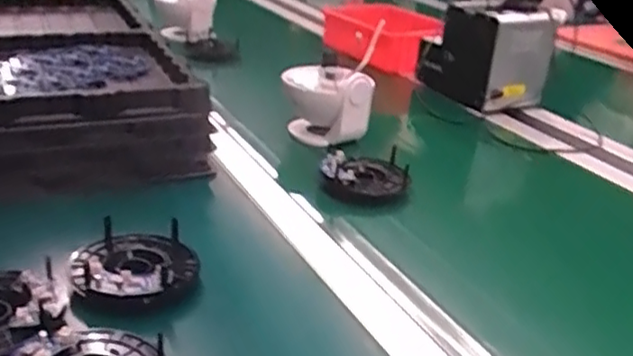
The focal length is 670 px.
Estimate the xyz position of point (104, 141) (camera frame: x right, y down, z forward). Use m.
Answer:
(-0.223, -0.039, 0.692)

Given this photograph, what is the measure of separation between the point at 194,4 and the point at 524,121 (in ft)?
2.63

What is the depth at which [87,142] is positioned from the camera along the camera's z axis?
2.250 ft

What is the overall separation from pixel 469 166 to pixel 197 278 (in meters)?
0.68

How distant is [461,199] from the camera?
3.767 ft

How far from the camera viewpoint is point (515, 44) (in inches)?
41.86

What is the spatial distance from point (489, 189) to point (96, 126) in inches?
27.34

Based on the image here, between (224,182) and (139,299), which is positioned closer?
(139,299)

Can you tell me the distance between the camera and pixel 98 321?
489mm

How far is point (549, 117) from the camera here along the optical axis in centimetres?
111.3

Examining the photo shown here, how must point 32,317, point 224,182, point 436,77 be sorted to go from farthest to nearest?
point 436,77
point 224,182
point 32,317

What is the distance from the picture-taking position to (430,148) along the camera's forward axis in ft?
3.71

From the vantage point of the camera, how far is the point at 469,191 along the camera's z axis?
3.737 feet

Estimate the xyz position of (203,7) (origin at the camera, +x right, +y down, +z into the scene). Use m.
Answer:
(-0.256, -0.386, 1.505)

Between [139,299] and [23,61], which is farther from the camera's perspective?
[23,61]

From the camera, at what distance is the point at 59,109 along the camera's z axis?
661 millimetres

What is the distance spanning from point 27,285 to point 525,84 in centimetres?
86.1

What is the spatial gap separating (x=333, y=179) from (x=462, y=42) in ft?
1.54

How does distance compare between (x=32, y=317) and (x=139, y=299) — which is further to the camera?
(x=139, y=299)

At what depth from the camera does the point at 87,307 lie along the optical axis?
493 millimetres

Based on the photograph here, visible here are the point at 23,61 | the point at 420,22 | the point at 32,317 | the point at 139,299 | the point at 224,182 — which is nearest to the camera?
the point at 32,317

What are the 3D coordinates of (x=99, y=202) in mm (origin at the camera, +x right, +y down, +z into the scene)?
(-230, 26, 697)

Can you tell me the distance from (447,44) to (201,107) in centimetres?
55.2
